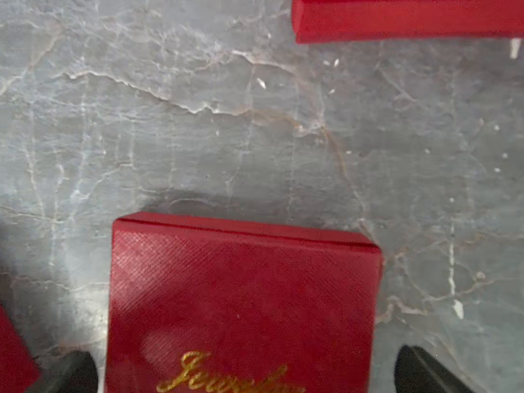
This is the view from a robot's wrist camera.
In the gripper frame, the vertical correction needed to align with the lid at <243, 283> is 0.7 inches up.
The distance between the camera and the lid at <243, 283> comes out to 3.9 inches.
